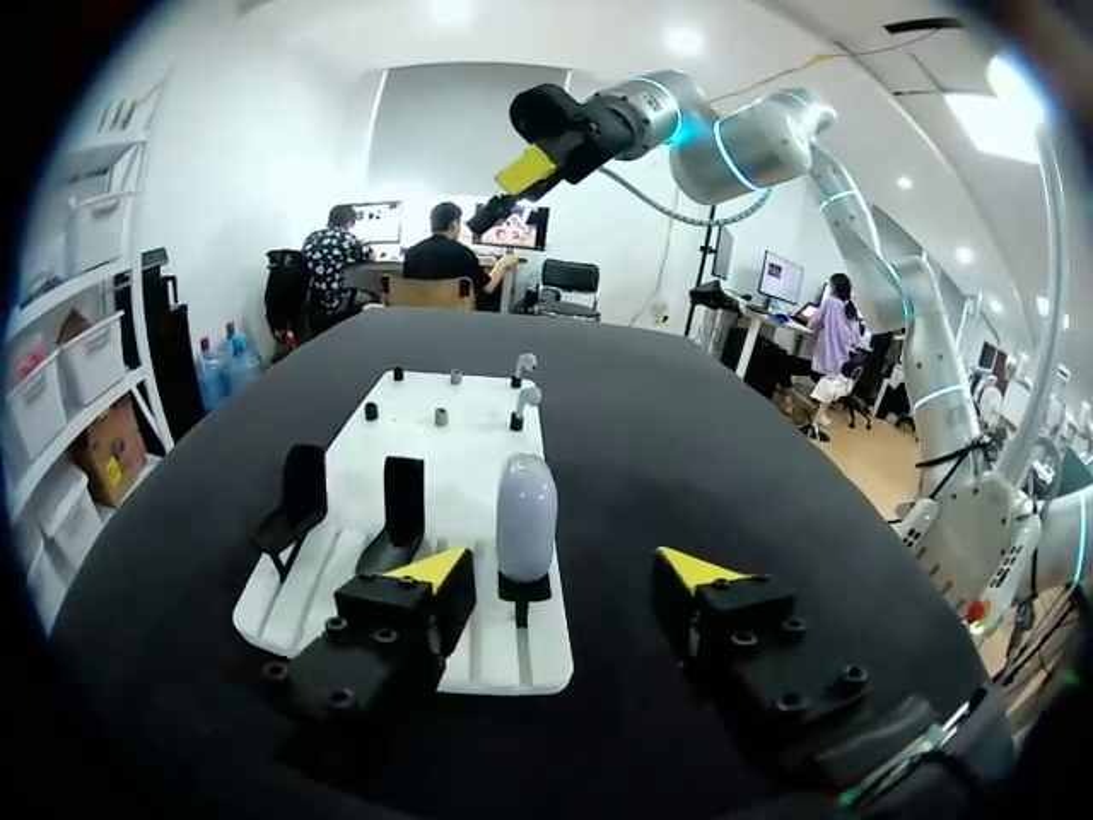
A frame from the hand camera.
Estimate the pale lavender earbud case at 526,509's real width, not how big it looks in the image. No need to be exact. 2 cm
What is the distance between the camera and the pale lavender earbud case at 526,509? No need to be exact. 13 cm
